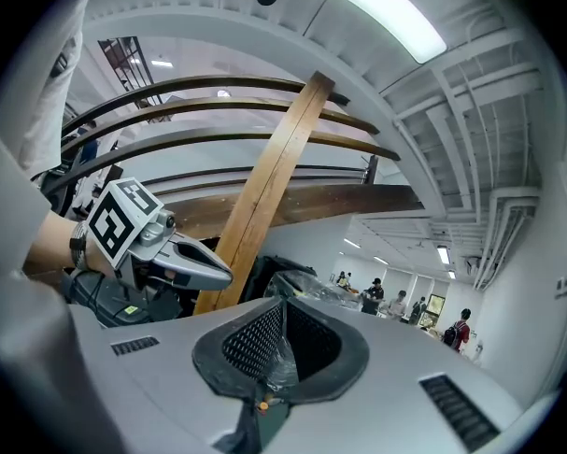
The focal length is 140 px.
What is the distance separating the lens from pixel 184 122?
1429 millimetres

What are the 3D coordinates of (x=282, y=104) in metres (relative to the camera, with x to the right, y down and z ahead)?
(-0.007, -0.650, 0.608)

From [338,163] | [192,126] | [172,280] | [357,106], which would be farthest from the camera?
[338,163]

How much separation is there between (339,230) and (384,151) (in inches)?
67.85

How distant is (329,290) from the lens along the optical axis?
0.90m

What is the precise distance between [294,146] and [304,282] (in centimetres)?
86.6

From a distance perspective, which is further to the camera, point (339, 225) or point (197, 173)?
point (339, 225)

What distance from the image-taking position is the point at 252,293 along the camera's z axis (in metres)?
1.76

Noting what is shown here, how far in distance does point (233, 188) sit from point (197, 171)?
0.55 meters

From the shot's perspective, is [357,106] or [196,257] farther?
[357,106]

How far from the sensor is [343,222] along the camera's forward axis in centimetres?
253.3

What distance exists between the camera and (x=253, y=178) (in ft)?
1.70

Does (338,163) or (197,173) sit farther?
(338,163)

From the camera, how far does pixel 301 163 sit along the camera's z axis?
2.17 metres

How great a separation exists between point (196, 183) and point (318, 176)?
6.398 feet

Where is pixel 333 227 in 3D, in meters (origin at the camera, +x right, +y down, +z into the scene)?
(0.901, 0.009, 2.437)

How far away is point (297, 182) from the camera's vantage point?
7.295 ft

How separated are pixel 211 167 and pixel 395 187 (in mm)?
2208

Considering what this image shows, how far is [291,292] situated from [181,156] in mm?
2144

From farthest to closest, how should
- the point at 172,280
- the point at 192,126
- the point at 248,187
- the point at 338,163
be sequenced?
1. the point at 338,163
2. the point at 192,126
3. the point at 248,187
4. the point at 172,280

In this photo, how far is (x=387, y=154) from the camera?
0.95 m

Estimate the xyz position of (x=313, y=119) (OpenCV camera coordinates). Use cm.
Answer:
(14.9, -54.7, 60.4)

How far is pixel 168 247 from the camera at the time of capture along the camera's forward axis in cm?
16.0
